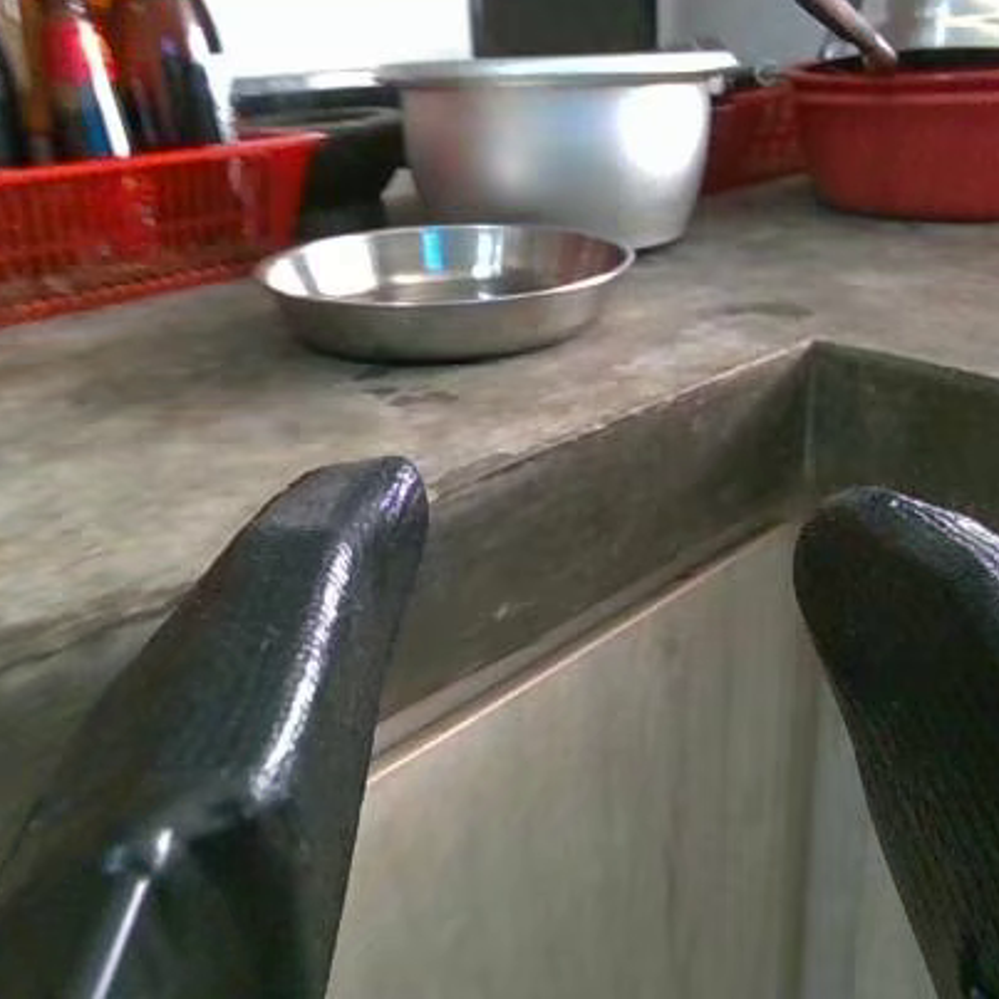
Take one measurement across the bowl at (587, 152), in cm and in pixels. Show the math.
Actual size ≈ 19.5 cm
Edges: (411, 160), (705, 148)
Size in the image = √((705 - 411)² + (160 - 148)²) = 294 px
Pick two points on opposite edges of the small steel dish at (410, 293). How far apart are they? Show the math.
Actual size ≈ 15.3 cm
Edges: (273, 293), (606, 293)
Size in the image = 606 - 273 = 333 px
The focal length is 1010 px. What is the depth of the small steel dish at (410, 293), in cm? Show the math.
Depth = focal length · actual size / size in the image = 1010 · 15.3 / 333 = 46.4 cm
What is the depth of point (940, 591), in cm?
7.8
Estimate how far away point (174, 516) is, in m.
0.322
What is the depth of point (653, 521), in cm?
42.5
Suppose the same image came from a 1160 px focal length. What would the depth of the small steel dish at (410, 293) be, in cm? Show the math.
Depth = focal length · actual size / size in the image = 1160 · 15.3 / 333 = 53.3 cm
